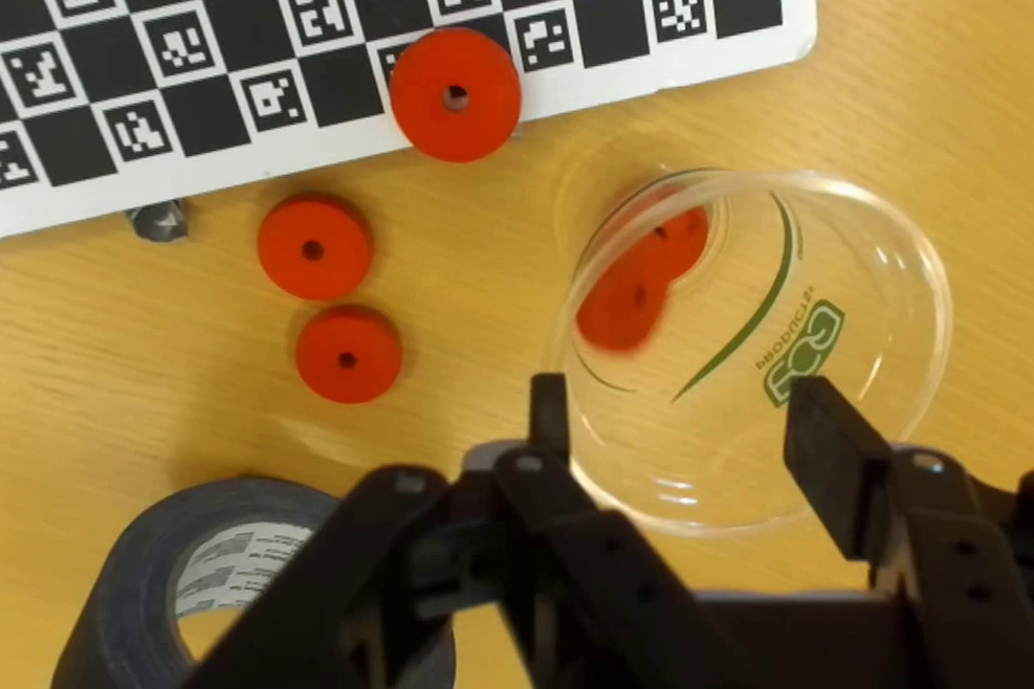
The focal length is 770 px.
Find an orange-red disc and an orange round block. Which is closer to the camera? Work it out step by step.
Orange-red disc: pixel (452, 80), depth: about 21.4 cm
Orange round block: pixel (312, 231), depth: about 25.0 cm
Comparison: 21.4 < 25.0
Answer: orange-red disc
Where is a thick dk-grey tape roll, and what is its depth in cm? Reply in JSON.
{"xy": [205, 546], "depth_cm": 26.3}
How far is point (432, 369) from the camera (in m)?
0.289
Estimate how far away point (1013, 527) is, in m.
0.117
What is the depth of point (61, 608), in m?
0.323
